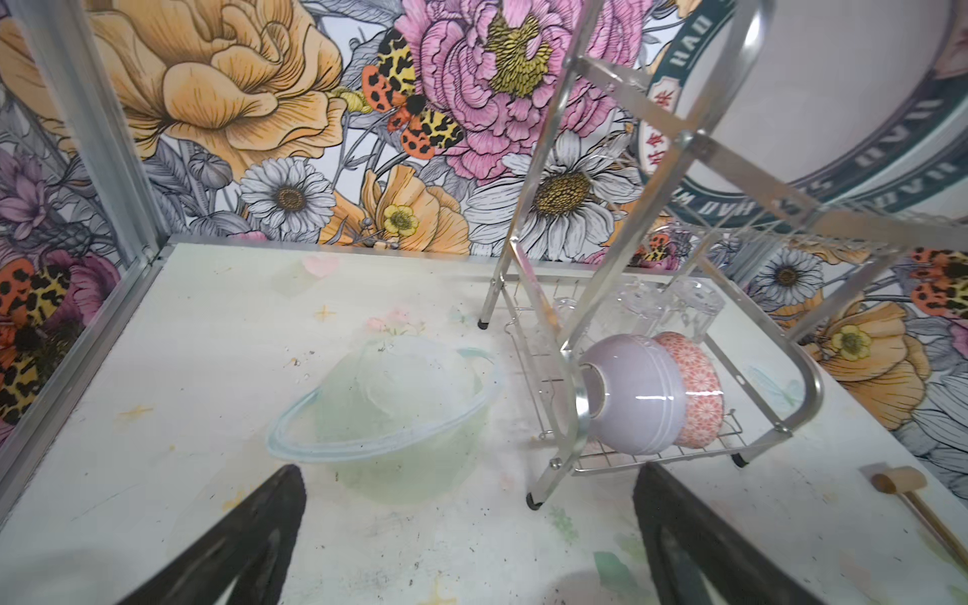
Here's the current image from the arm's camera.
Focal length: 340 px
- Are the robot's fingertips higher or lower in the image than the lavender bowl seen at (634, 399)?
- The robot's fingertips are lower in the image.
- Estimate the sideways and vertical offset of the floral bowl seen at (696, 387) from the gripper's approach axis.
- Aligning the claw with the floral bowl seen at (696, 387) in the gripper's own frame takes 8.6 inches to the right and 5.4 inches down.
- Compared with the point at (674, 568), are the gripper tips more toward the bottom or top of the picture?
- The gripper tips are nearer the top of the picture than the point at (674, 568).
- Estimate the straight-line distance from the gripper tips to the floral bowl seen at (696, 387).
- Distance is 12.6 inches.
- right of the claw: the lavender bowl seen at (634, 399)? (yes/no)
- yes
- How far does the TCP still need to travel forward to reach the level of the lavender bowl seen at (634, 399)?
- About 6.8 inches along the axis.
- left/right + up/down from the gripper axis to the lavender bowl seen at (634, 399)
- It's 5.9 inches to the right and 5.2 inches down in the gripper's frame.
